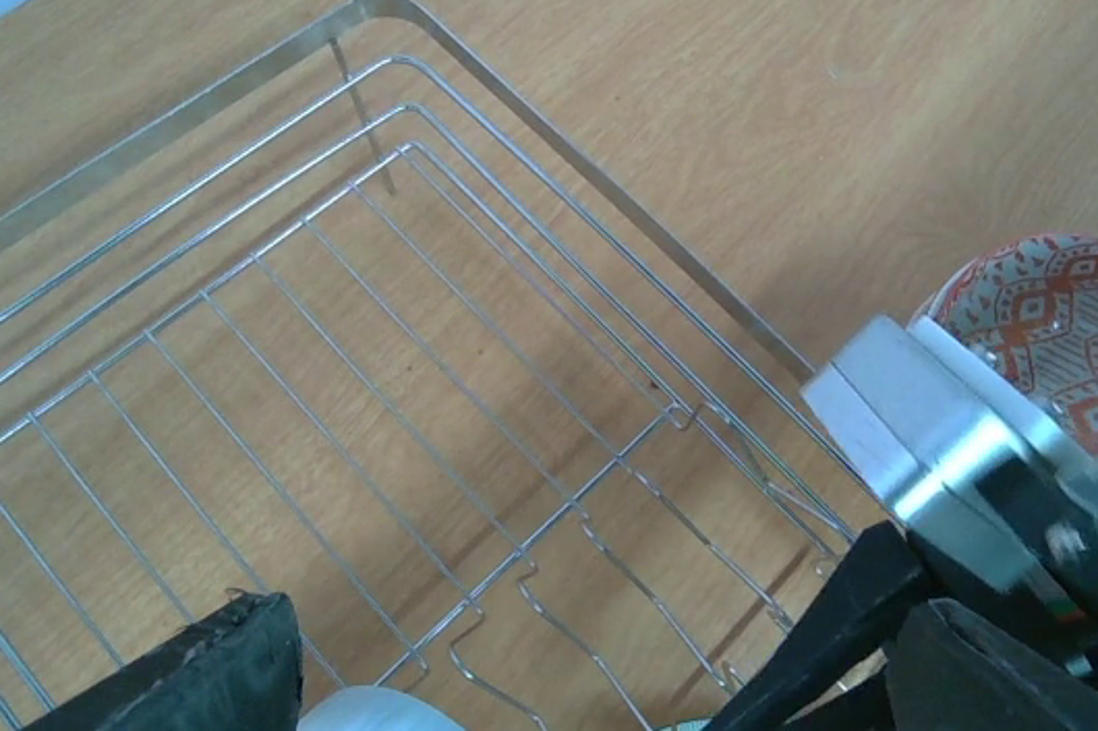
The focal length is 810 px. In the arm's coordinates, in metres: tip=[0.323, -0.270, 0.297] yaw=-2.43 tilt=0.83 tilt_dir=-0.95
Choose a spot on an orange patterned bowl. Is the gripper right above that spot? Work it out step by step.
Orange patterned bowl: pixel (1078, 319)
Spot straight below the gripper: (536, 666)
Gap right in the image ≈ 0.237 m
Gap up in the image ≈ 0.147 m
Image right, in the arm's axes = (cos(yaw), sin(yaw)) = (cos(-2.43), sin(-2.43)) = (-0.757, -0.653)
Image up, in the arm's axes = (-sin(yaw), cos(yaw)) = (0.653, -0.757)
Move = gap right × image right + gap up × image up = 0.237 × (-0.757, -0.653) + 0.147 × (0.653, -0.757) = (-0.083, -0.266) m
Goal = tip + move = (0.323, -0.270) + (-0.083, -0.266) = (0.240, -0.536) m
Distance to move = √((-0.083)² + (-0.266)²) = 0.279 m
Lined up (within 0.02 m)? 0.279 ≥ 0.02, so no
